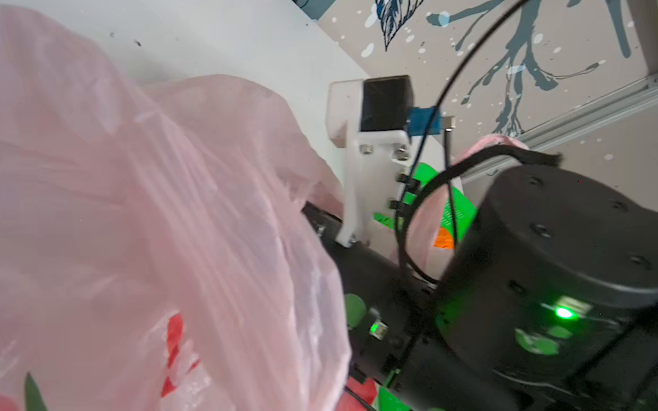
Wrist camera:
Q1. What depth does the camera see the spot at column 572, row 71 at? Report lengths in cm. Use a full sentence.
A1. The z-distance from the camera to the spot at column 572, row 71 is 81.1 cm.

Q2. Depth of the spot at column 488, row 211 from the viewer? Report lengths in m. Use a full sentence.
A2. From the lens, the spot at column 488, row 211 is about 0.137 m away.

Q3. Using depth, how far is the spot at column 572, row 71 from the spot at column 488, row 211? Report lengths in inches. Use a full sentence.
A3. As the crow flies, the spot at column 572, row 71 to the spot at column 488, row 211 is 32.6 in.

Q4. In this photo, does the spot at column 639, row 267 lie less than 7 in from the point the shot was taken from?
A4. Yes

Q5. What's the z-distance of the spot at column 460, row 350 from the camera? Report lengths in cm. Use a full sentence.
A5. From the viewpoint of this photo, the spot at column 460, row 350 is 16.3 cm away.

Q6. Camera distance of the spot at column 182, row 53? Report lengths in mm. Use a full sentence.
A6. The depth of the spot at column 182, row 53 is 384 mm.

